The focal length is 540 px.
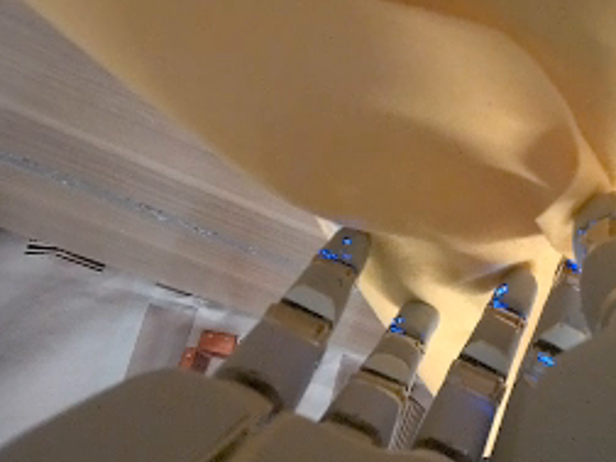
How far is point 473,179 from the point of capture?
0.123 meters

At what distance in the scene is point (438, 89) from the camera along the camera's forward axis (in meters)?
0.109

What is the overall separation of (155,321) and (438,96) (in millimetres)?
472

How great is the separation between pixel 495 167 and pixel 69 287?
19.45 inches

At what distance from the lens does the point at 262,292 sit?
1.382 feet

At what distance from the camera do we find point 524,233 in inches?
5.05

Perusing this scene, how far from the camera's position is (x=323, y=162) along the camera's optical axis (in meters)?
0.138

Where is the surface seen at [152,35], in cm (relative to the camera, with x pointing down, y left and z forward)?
(-3.5, 2.8, 12.7)

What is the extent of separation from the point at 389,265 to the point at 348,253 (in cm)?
1.9

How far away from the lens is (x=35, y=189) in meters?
0.379

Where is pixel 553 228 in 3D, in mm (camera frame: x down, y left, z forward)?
(-1, -58, 121)

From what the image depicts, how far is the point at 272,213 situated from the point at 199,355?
30.3 cm

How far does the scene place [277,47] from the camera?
0.118 m

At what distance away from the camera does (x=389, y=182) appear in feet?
0.440

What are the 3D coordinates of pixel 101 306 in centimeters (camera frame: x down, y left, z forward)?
(6.6, 17.3, 54.3)

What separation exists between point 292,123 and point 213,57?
1.9 cm

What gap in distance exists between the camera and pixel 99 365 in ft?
1.746
